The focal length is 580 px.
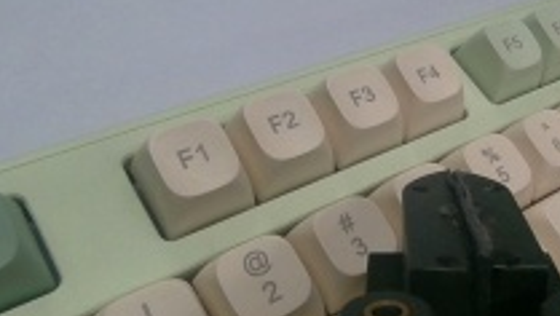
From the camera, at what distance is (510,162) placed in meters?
0.116

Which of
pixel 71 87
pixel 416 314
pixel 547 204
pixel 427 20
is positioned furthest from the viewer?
pixel 427 20

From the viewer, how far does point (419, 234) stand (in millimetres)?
80

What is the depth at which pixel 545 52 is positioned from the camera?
14.0 centimetres

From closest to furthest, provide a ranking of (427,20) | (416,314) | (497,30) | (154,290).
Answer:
(416,314), (154,290), (497,30), (427,20)

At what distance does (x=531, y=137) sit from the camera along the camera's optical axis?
120mm

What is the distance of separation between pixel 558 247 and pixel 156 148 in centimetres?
7.8

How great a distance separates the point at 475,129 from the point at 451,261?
63 mm

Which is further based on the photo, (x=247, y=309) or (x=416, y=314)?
(x=247, y=309)

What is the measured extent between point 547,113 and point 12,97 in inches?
5.17

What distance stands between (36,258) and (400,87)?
0.075 m

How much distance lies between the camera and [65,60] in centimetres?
17.2

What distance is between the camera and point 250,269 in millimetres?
96

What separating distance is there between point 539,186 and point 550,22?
48mm

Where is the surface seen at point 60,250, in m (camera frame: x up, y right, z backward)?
(-0.016, -0.035, -0.103)

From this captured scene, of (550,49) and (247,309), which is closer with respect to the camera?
(247,309)

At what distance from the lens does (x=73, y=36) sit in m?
0.178

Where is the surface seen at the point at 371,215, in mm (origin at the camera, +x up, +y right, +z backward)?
(-10, 17, -104)

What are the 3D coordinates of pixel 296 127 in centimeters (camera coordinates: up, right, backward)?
(0.6, 0.4, -11.3)

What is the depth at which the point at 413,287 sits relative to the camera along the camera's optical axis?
0.072 m

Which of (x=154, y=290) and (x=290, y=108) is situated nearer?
(x=154, y=290)

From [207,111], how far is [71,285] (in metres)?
0.042

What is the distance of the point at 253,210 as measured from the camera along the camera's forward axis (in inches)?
4.36
